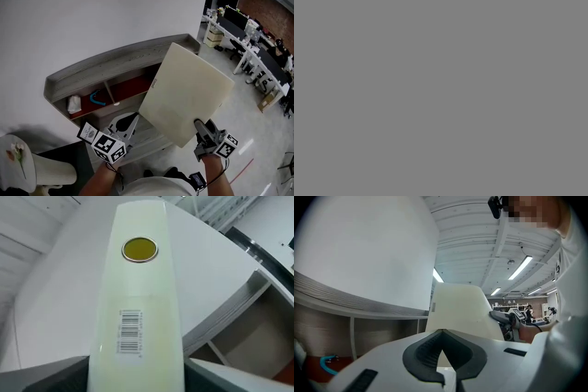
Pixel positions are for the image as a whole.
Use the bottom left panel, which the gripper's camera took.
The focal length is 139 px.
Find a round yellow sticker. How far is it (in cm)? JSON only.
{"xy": [140, 249], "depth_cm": 11.0}
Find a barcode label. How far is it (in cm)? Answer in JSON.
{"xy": [130, 331], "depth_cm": 8.9}
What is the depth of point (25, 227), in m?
1.148
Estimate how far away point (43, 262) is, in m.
1.339
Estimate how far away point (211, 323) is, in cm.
48.3
